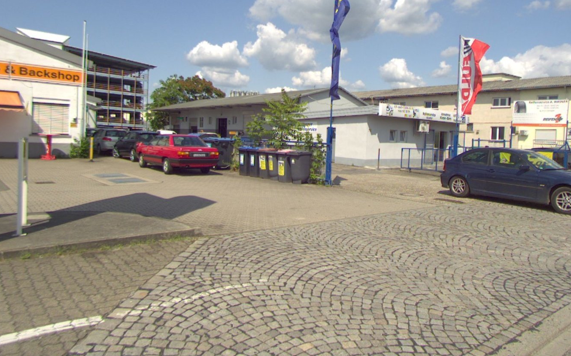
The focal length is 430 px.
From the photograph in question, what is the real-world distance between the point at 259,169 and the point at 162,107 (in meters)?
54.9

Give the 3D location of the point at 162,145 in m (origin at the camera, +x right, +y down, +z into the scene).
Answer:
(-4.53, -1.16, 15.81)

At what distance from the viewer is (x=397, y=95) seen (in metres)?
53.7

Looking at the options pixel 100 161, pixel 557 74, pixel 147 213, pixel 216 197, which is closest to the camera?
pixel 147 213

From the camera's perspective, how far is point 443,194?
12.0m

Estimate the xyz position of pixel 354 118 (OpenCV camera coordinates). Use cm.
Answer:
(378, -312, 2299)

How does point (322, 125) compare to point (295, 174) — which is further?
point (322, 125)

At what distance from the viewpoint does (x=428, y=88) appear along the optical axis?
5408cm

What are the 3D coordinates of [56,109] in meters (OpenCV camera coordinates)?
(-10.61, -3.07, 19.79)

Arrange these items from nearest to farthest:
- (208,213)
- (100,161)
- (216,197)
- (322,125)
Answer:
1. (208,213)
2. (216,197)
3. (100,161)
4. (322,125)

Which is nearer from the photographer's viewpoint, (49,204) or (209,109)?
(49,204)

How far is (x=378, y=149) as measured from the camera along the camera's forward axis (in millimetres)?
22975

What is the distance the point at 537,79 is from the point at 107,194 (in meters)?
47.2

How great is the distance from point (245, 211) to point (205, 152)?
7298 mm

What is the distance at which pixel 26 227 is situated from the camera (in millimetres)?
5798

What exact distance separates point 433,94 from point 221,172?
40342 mm

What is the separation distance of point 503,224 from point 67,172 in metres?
13.8

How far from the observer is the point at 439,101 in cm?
4974

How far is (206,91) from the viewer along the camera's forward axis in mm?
74549

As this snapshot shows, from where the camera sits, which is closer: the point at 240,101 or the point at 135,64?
the point at 240,101

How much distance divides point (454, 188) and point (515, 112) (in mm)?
7042

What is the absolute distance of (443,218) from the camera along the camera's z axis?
8134 mm

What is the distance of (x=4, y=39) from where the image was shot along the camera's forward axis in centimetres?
1815
